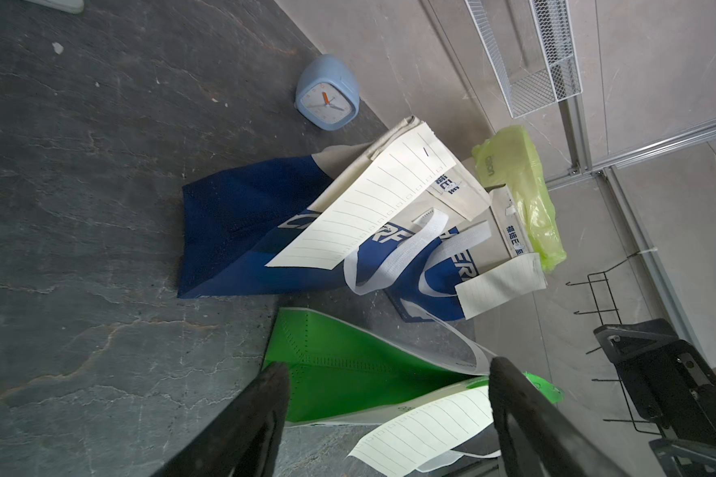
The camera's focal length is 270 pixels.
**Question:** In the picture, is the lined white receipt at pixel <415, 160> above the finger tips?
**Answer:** Yes.

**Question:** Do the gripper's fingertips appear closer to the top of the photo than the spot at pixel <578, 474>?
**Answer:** Yes.

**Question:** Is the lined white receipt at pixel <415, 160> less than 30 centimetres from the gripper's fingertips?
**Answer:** Yes.

